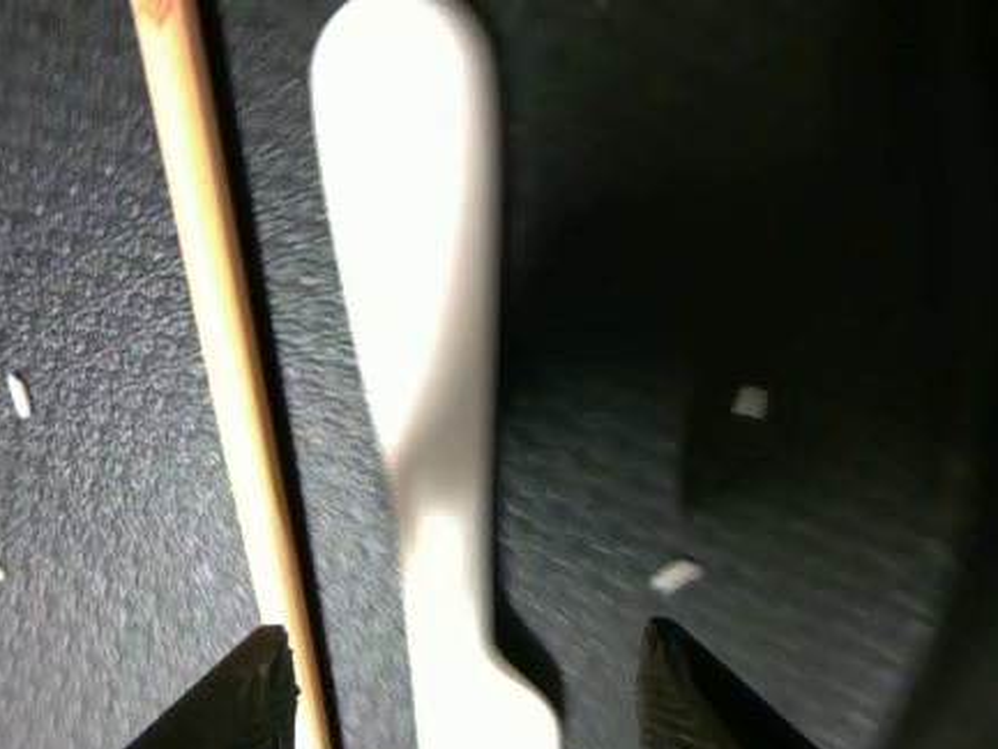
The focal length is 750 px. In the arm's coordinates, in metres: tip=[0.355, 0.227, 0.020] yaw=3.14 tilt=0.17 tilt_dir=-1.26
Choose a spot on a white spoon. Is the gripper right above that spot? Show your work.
White spoon: at (404, 61)
Going straight down, the gripper lands at: (474, 579)
Gap right in the image ≈ -0.009 m
Gap up in the image ≈ 0.078 m
Image right, in the arm's axes = (cos(yaw), sin(yaw)) = (cos(3.14), sin(3.14)) = (-1.000, 0.002)
Image up, in the arm's axes = (-sin(yaw), cos(yaw)) = (-0.002, -1.000)
Move = gap right × image right + gap up × image up = -0.009 × (-1.000, 0.002) + 0.078 × (-0.002, -1.000) = (0.009, -0.078) m
Target = tip + move = (0.355, 0.227) + (0.009, -0.078) = (0.364, 0.149) m
Length of the move = √(0.009² + (-0.078)²) = 0.079 m
Lined up (within 0.02 m)? 0.079 ≥ 0.02, so no
